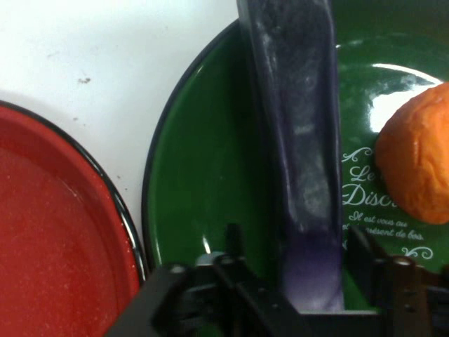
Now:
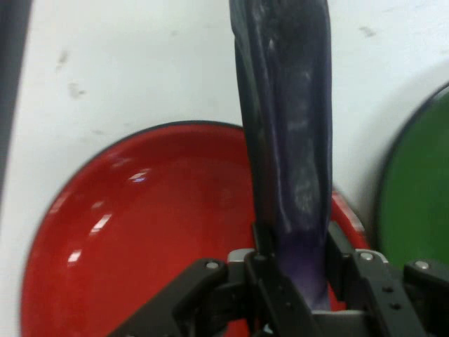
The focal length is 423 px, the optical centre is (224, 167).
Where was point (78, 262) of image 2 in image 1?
out of view
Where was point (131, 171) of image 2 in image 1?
out of view
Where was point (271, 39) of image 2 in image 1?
moved
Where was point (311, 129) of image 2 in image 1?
moved
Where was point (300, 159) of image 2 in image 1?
moved
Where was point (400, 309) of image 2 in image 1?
on the gripper
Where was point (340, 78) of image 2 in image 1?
[126, 40]
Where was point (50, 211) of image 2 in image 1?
out of view
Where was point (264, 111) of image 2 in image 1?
moved
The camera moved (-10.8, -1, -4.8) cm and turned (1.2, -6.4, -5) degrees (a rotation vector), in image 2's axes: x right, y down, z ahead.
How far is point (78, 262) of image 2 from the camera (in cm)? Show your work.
Same point in image 1: out of view, so can't triangulate
Estimated depth ≈ 31.7 cm
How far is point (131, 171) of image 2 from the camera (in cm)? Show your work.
Same point in image 1: out of view, so can't triangulate
Estimated depth ≈ 31.9 cm
